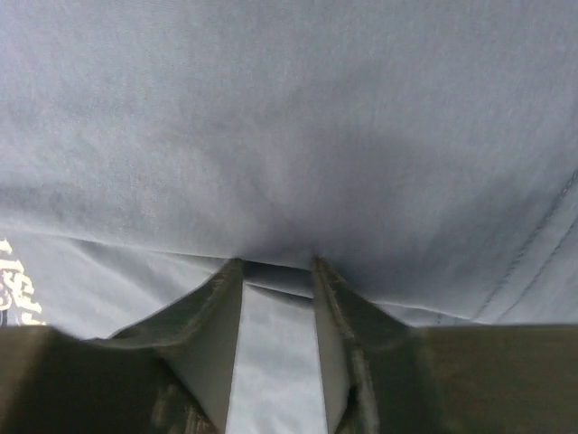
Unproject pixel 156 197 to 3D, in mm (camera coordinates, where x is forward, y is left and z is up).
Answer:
(151, 58, 9)

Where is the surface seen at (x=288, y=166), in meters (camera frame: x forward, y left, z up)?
(0.130, 0.001, 0.019)

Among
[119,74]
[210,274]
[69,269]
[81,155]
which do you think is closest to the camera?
[119,74]

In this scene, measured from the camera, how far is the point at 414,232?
132mm

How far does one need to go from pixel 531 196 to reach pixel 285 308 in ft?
0.36

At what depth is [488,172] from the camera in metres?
0.11

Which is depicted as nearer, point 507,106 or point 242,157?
point 507,106

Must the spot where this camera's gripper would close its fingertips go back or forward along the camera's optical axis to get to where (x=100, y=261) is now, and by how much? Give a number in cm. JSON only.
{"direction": "forward", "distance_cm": 3.7}

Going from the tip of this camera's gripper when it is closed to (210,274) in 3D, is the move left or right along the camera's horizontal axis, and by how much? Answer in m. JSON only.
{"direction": "left", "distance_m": 0.033}

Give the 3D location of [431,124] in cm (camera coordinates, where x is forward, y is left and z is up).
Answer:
(11.1, -4.4, 3.0)

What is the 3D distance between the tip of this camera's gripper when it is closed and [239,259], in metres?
0.02

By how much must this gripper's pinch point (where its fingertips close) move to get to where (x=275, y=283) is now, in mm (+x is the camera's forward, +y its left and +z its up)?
(12, 1, -10)

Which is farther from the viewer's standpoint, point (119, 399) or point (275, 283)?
point (275, 283)

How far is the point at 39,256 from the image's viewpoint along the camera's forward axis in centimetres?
19.9

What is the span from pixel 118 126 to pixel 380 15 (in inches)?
4.14

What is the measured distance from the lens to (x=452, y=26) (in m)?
0.09

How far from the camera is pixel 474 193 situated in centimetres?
11.8

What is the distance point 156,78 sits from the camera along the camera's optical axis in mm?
125

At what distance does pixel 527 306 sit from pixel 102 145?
0.18m

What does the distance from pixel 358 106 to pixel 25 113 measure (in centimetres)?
13.5

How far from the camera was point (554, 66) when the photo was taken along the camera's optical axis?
0.304ft

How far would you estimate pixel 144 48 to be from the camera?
120 millimetres

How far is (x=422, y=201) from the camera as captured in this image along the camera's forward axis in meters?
0.12

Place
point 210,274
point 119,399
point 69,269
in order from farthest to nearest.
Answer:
1. point 69,269
2. point 210,274
3. point 119,399

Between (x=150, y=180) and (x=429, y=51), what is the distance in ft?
0.37

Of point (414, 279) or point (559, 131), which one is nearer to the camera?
point (559, 131)

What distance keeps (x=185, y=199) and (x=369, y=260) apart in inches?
3.16
